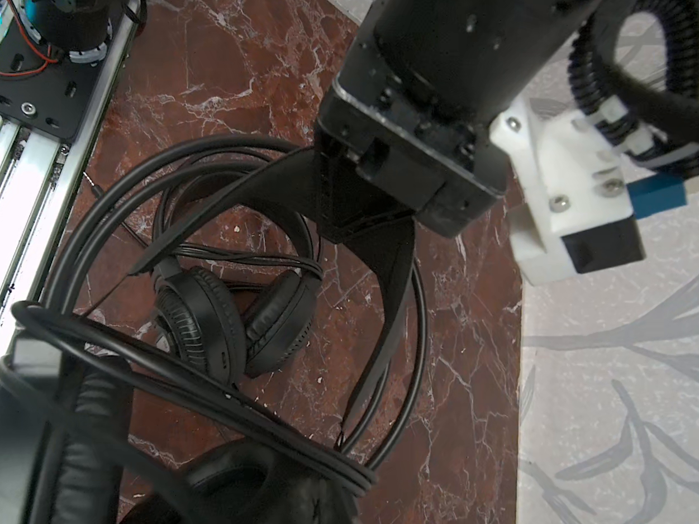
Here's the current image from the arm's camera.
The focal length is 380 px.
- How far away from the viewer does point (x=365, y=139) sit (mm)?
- 123 mm
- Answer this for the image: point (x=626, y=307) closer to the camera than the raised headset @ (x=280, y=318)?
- no
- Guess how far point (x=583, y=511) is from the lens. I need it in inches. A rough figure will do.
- 24 in
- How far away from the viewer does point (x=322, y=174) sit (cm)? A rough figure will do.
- 18 cm
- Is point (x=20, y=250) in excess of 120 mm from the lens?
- yes
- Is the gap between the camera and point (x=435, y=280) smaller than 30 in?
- yes
